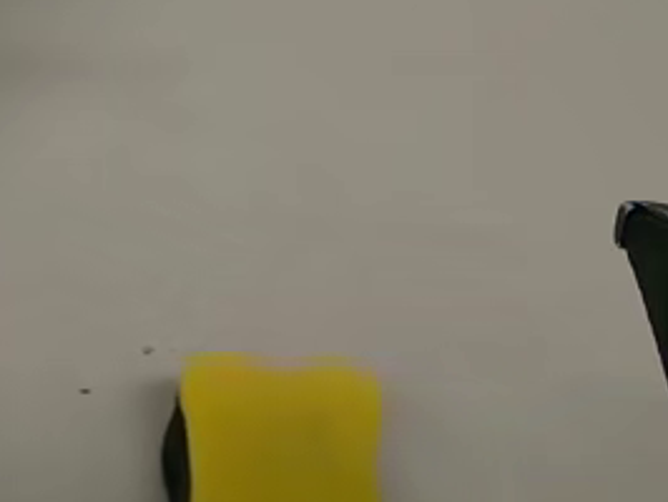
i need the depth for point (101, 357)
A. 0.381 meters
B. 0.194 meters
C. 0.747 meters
B

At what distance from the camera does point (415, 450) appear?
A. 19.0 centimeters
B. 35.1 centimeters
A

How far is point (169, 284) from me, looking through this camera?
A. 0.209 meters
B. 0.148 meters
A

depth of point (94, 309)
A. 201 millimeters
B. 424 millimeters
A

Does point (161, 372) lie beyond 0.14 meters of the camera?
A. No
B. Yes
B

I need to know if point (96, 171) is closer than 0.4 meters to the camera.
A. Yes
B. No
A

